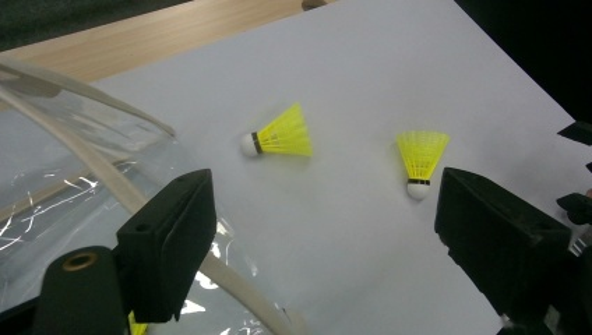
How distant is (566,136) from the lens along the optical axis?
0.36 meters

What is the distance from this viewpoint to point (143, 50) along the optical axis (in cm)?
40.6

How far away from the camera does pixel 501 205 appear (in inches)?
2.91

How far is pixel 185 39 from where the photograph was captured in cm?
42.9

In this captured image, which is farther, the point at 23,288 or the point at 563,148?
the point at 563,148

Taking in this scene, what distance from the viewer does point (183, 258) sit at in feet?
0.24

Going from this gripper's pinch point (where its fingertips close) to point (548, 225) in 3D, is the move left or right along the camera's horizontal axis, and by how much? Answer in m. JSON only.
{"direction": "right", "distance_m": 0.046}

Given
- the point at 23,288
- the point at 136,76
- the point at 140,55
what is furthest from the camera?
the point at 140,55

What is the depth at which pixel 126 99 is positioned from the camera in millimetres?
356

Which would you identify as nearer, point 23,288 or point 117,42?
point 23,288

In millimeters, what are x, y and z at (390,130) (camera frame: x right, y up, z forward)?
(130, 51, 420)

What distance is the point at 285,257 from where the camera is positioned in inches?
12.88

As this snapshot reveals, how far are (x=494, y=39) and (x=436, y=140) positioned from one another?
0.34 metres

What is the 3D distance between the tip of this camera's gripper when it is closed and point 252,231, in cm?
23.3

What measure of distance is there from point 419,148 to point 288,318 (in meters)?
0.24

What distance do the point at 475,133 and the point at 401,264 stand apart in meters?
0.24

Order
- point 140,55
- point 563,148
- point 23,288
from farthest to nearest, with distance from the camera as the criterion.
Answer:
1. point 563,148
2. point 140,55
3. point 23,288

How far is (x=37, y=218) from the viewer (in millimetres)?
289

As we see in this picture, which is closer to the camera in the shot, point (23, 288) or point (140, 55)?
point (23, 288)

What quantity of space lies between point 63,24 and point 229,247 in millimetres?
1323

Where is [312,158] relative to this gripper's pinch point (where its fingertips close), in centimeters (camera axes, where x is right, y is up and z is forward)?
(1.0, 1.9, 26.5)

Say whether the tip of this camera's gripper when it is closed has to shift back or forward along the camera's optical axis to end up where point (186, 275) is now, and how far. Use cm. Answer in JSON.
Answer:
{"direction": "back", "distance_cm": 3.8}

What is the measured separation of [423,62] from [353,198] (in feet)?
0.89

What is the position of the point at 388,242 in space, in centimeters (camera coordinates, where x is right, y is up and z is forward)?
(10.9, -8.8, 35.8)

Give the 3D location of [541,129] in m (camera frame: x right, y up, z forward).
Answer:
(0.389, 0.061, 0.478)

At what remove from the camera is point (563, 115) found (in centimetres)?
49.9

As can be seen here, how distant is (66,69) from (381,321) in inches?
18.66
